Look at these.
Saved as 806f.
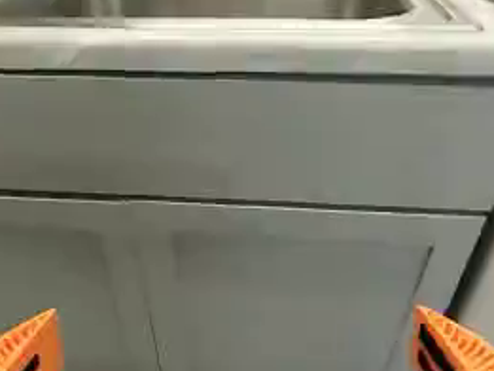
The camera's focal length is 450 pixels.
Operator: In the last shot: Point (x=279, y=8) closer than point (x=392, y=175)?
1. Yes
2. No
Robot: 2
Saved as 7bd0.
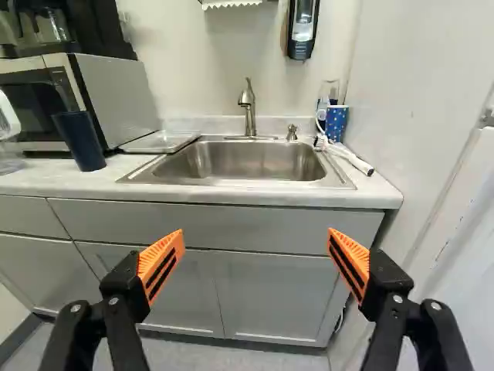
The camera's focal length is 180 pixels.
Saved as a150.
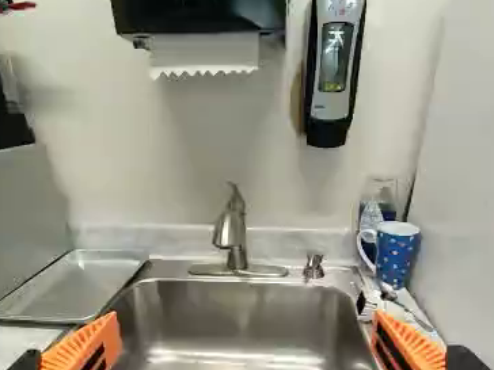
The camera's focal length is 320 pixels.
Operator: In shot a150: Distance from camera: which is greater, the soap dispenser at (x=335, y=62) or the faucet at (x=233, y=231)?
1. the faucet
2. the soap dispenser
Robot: 2
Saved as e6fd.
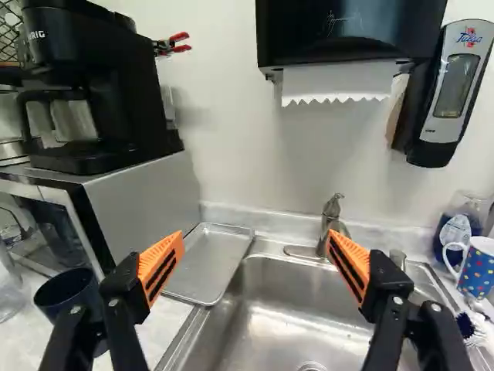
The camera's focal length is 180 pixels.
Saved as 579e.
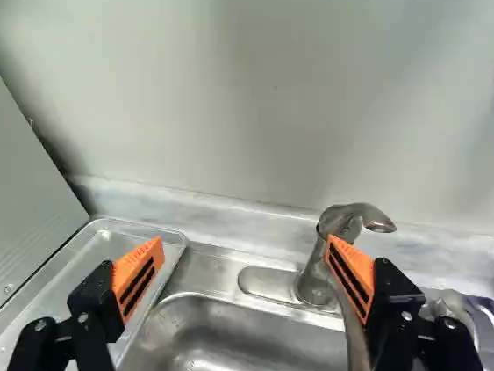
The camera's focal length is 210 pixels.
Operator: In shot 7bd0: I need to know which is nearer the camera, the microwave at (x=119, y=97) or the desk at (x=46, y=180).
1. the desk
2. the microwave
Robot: 1
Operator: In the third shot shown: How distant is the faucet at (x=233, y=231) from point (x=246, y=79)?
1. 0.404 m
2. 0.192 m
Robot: 1
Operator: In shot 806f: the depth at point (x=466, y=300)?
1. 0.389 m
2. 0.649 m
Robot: 2
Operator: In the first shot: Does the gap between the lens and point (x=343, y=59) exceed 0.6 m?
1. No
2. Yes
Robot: 1
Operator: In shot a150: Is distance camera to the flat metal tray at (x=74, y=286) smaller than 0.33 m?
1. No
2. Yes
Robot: 1
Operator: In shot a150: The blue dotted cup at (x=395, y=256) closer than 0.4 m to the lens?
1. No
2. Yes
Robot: 1
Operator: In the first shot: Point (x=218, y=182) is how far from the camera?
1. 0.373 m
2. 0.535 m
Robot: 2
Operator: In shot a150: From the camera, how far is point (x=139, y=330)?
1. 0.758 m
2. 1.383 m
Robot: 1
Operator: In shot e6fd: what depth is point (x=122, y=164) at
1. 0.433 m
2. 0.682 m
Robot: 1
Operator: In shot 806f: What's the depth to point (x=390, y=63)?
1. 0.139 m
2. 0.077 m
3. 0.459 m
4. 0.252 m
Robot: 3
